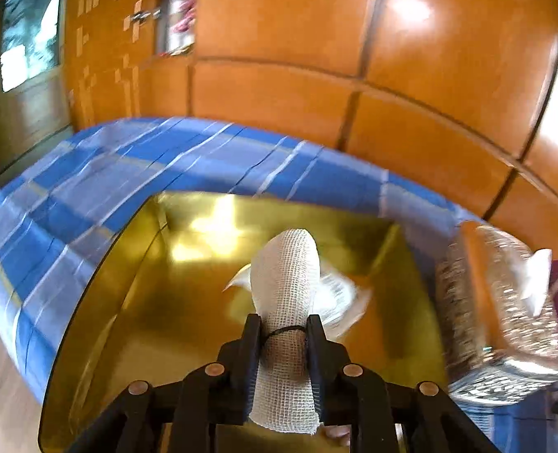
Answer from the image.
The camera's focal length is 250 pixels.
Input: From this vantage point, how far off is the surface at (161, 98) in metres? Roughly is fine.
Output: 0.58 m
Input: From this vantage point, how far off is the surface at (140, 181) in metres? Roughly is fine.
Output: 0.35 m
Input: From this vantage point, how far off is the surface at (279, 401) in metres? Roughly is fine.
Output: 0.08 m
Input: From this vantage point, how far off is the surface at (493, 250) in metres? Roughly is fine.
Output: 0.17 m
Input: From this vantage point, how far off is the surface at (349, 367) in metres? Roughly is fine.
Output: 0.07 m
Input: From this vantage point, how far off is the surface at (478, 357) in metres? Roughly is fine.
Output: 0.12 m
Input: depth of the surface at (335, 117)
(in metres) Roughly is fine.
Output: 0.48 m
